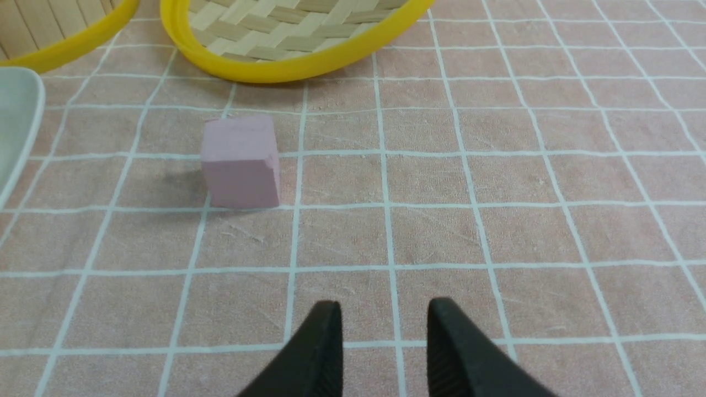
* **the surface at (49, 376) depth from viewpoint:** 8.0 inches
* **camera-to-surface at (357, 58) distance:** 12.3 inches
* **nearest pick (the surface at (586, 101), the surface at (613, 187)):** The surface at (613, 187)
* **measured distance the surface at (357, 58) to the surface at (49, 376):** 9.1 inches
* **camera-to-surface at (681, 199) distance:** 10.8 inches
* **nearest to cam (the surface at (154, 28)|the surface at (449, 197)):** The surface at (449, 197)
